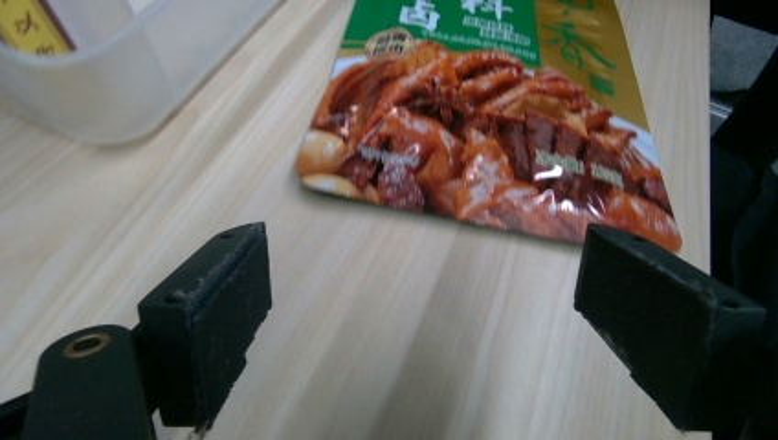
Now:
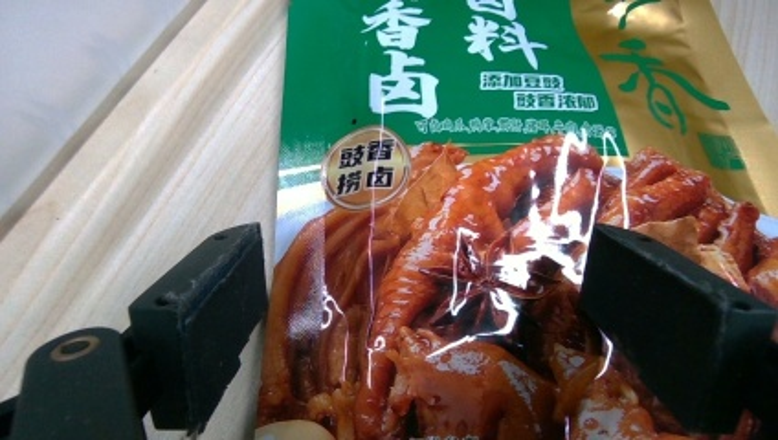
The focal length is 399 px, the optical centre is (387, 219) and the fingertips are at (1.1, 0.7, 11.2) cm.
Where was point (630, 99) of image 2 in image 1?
[551, 46]
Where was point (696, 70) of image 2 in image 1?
[600, 46]
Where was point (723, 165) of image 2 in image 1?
[600, 90]
